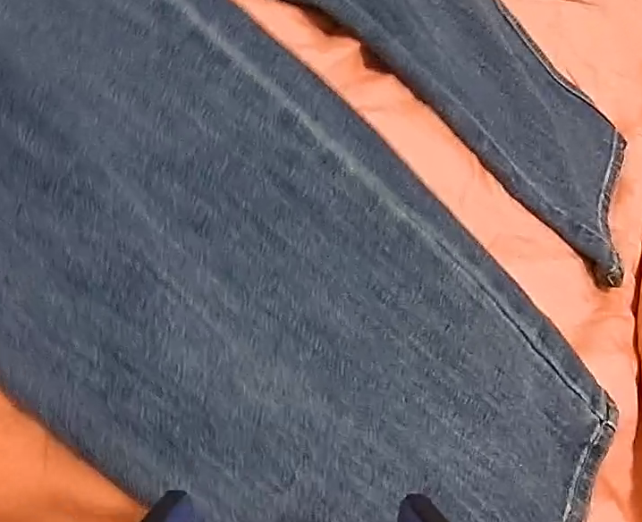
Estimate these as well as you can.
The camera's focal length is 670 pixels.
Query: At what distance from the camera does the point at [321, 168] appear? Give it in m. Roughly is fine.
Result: approx. 0.27 m
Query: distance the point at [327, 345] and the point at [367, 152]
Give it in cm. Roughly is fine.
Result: approx. 9 cm
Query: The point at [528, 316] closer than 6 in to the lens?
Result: no
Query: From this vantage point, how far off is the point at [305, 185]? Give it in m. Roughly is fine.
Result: approx. 0.27 m
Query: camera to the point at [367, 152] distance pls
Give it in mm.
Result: approx. 289 mm
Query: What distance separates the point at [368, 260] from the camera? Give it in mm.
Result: approx. 267 mm
